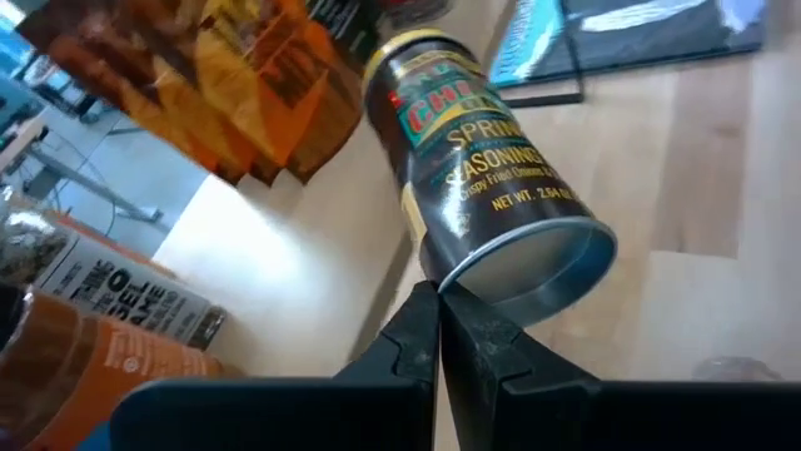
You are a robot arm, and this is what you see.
The dark round spice can @ (x=482, y=188), as compared with the orange-brown packets @ (x=239, y=88), is found further to the right in the image.
Pushing the dark round spice can @ (x=482, y=188) to the orange-brown packets @ (x=239, y=88) moves it, in depth from the camera, farther
the on-screen vertical direction for getting the orange-brown packets @ (x=239, y=88) to the dark round spice can @ (x=482, y=188) is down
